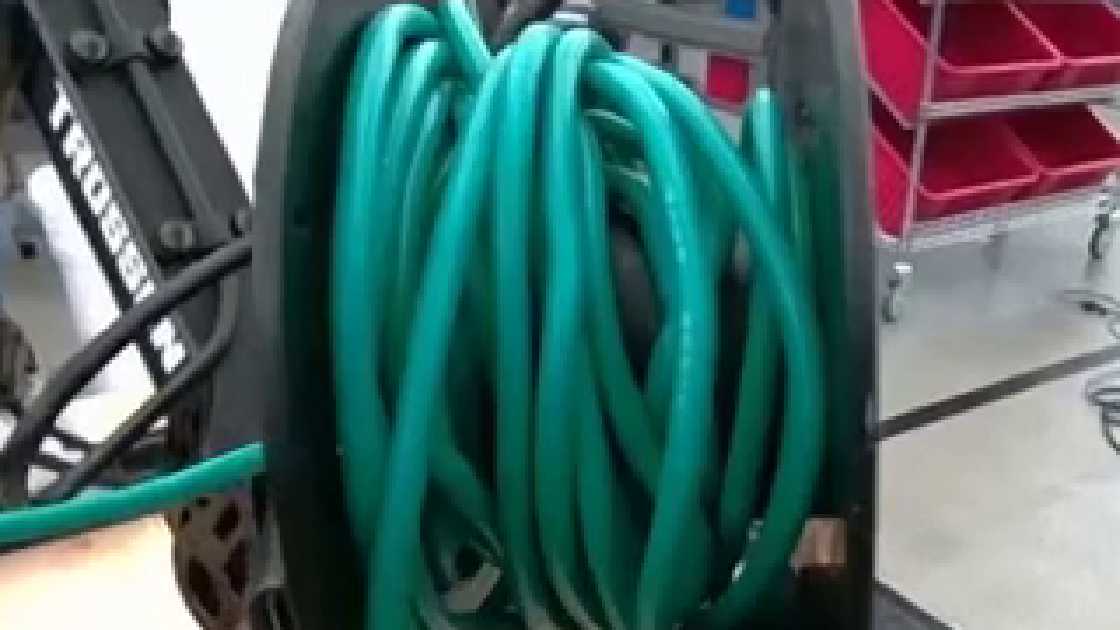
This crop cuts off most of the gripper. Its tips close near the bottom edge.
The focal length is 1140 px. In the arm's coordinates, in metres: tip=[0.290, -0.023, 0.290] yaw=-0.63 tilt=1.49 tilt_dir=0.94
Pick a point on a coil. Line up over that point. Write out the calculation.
Coil: at (579, 320)
Spot straight below the gripper: (814, 622)
Error right in the image ≈ -0.021 m
Error up in the image ≈ -0.005 m (as if seen from straight overhead; perspective puts the point's pixel above the landing spot)
Image right, in the arm's axes = (cos(yaw), sin(yaw)) = (cos(-0.63), sin(-0.63)) = (0.808, -0.589)
Image up, in the arm's axes = (-sin(yaw), cos(yaw)) = (0.589, 0.808)
Move = error right * image right + error up * image up = -0.021 * (0.808, -0.589) + (-0.005) * (0.589, 0.808) = (-0.020, 0.008) m
Target = tip + move = (0.290, -0.023) + (-0.020, 0.008) = (0.270, -0.015) m
Distance to move = sqrt((-0.020)^2 + 0.008^2) = 0.022 m
Already lined up (within 0.02 m)? 0.022 >= 0.02, so no
